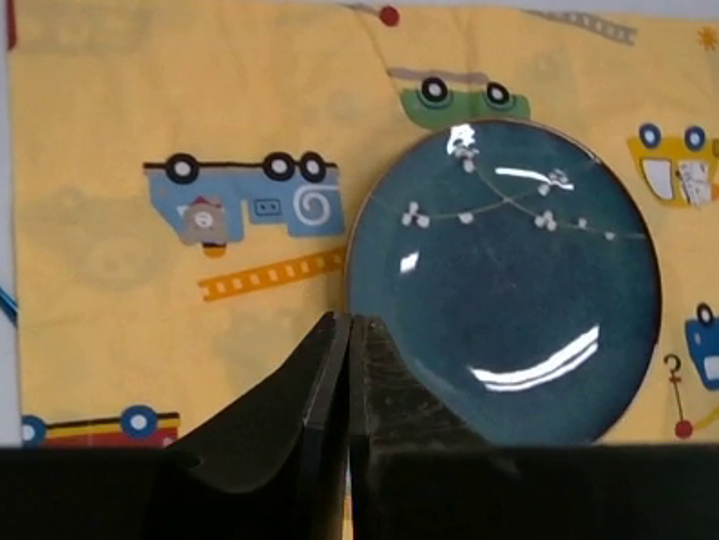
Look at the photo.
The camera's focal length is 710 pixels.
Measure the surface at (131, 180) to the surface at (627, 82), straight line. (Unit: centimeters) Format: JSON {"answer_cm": 34.5}
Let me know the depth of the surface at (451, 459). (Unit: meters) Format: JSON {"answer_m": 0.034}
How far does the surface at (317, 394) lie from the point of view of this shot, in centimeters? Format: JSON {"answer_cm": 9.8}
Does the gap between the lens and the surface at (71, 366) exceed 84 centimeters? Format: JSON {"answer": false}
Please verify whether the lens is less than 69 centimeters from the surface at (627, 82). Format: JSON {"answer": true}
